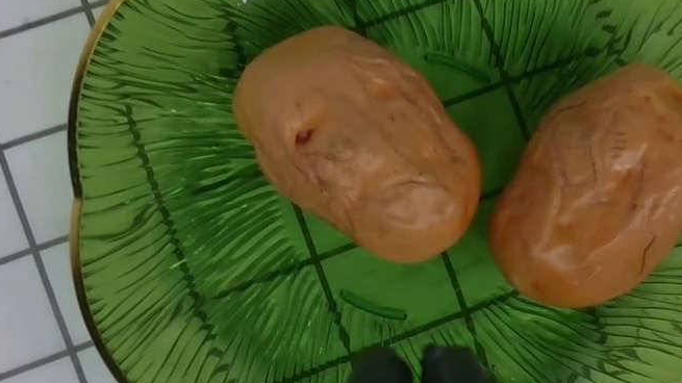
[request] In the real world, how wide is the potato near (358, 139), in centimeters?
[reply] My estimate is 6.0 cm.
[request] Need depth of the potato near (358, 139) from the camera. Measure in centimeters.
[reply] The potato near (358, 139) sits about 30.2 cm away.
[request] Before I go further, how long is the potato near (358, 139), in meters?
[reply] Roughly 0.091 m.
